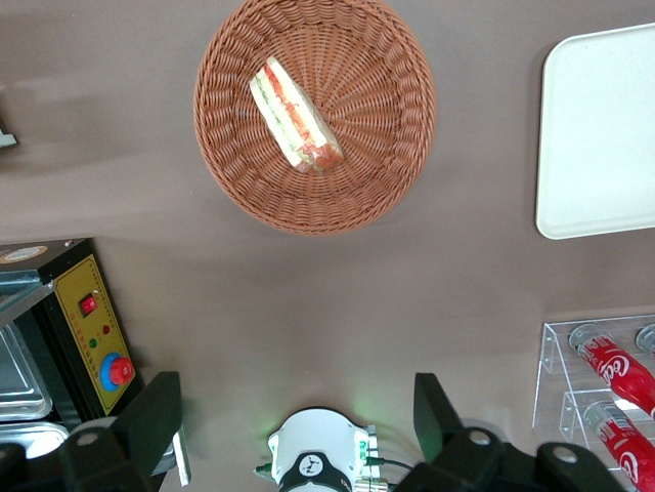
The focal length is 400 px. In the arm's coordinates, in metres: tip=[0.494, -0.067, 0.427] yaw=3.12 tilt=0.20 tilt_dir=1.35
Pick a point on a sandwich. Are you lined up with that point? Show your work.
Sandwich: at (296, 115)
Spot straight below the gripper: (331, 183)
Error right in the image ≈ -0.035 m
Error up in the image ≈ 0.092 m
Image right, in the arm's axes = (cos(yaw), sin(yaw)) = (cos(3.12), sin(3.12)) = (-1.000, 0.022)
Image up, in the arm's axes = (-sin(yaw), cos(yaw)) = (-0.022, -1.000)
Move = error right × image right + error up × image up = -0.035 × (-1.000, 0.022) + 0.092 × (-0.022, -1.000) = (0.033, -0.093) m
Goal = tip + move = (0.494, -0.067) + (0.033, -0.093) = (0.527, -0.160) m
Length of the move = √(0.033² + (-0.093)²) = 0.099 m
Lined up (within 0.02 m)? 0.099 ≥ 0.02, so no
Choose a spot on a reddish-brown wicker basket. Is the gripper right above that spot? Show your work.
Reddish-brown wicker basket: at (236, 173)
Spot straight below the gripper: (331, 183)
Error right in the image ≈ -0.125 m
Error up in the image ≈ 0.017 m
Image right, in the arm's axes = (cos(yaw), sin(yaw)) = (cos(3.12), sin(3.12)) = (-1.000, 0.022)
Image up, in the arm's axes = (-sin(yaw), cos(yaw)) = (-0.022, -1.000)
Move = error right × image right + error up × image up = -0.125 × (-1.000, 0.022) + 0.017 × (-0.022, -1.000) = (0.125, -0.020) m
Goal = tip + move = (0.494, -0.067) + (0.125, -0.020) = (0.619, -0.087) m
Length of the move = √(0.125² + (-0.020)²) = 0.127 m
Lined up (within 0.02 m)? 0.127 ≥ 0.02, so no
